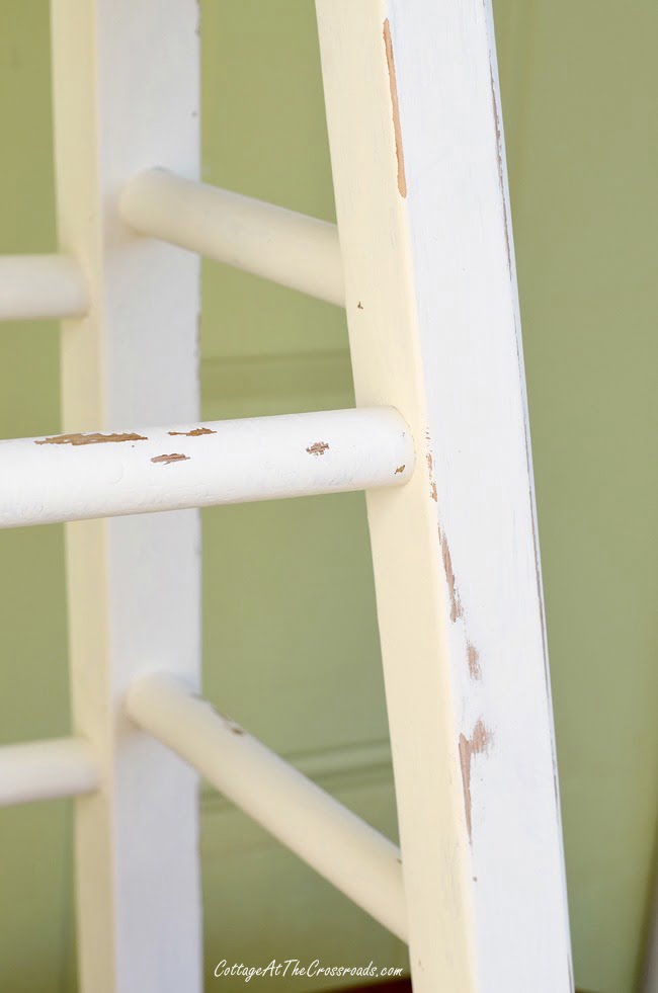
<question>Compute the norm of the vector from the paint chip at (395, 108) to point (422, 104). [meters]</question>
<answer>0.013 m</answer>
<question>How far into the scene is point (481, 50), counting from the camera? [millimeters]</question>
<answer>797 mm</answer>
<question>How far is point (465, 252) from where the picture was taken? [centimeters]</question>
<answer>79.3 cm</answer>
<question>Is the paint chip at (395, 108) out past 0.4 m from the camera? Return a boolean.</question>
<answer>true</answer>
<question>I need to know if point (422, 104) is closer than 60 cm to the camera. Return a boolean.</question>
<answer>false</answer>
